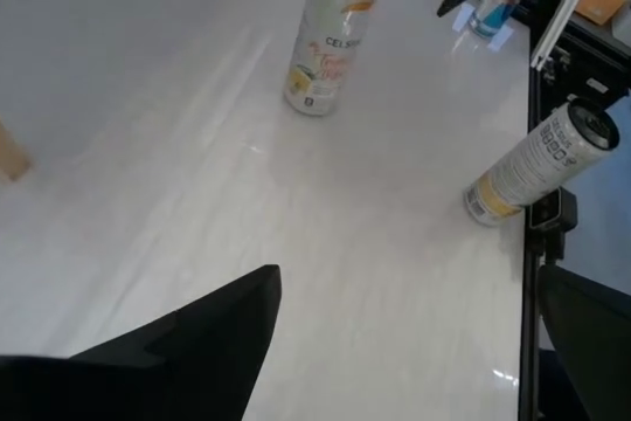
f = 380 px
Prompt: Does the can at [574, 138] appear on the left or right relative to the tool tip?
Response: Right

